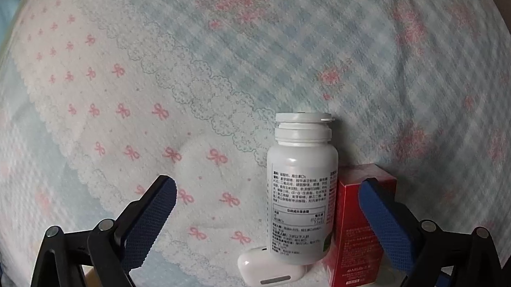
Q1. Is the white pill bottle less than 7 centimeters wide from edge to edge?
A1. yes

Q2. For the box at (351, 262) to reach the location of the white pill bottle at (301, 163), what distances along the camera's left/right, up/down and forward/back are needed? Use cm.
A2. left by 4.4 centimeters / up by 8.5 centimeters / back by 0.2 centimeters

